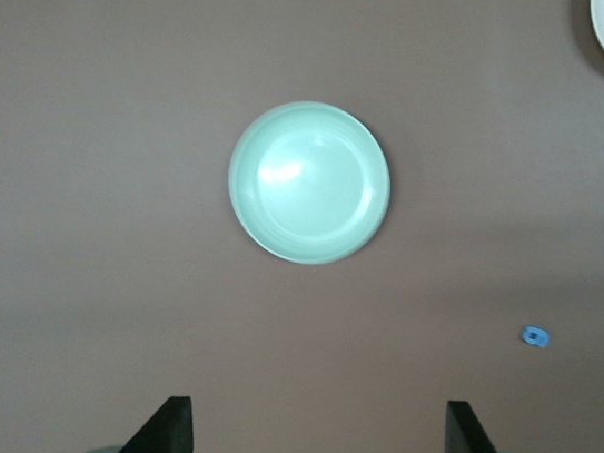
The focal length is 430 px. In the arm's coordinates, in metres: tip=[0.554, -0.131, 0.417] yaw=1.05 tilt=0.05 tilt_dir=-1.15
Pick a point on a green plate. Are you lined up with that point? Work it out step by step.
Green plate: pixel (308, 181)
Where the gripper would land: (348, 264)
Offset right in the image ≈ -0.050 m
Offset up in the image ≈ 0.111 m
Image right, in the arm's axes = (cos(yaw), sin(yaw)) = (cos(1.05), sin(1.05)) = (0.498, 0.867)
Image up, in the arm's axes = (-sin(yaw), cos(yaw)) = (-0.867, 0.498)
Move = offset right × image right + offset up × image up = -0.050 × (0.498, 0.867) + 0.111 × (-0.867, 0.498) = (-0.121, 0.012) m
Target = tip + move = (0.554, -0.131) + (-0.121, 0.012) = (0.433, -0.119) m
Distance to move = √((-0.121)² + 0.012²) = 0.122 m
Lined up (within 0.02 m)? 0.122 ≥ 0.02, so no
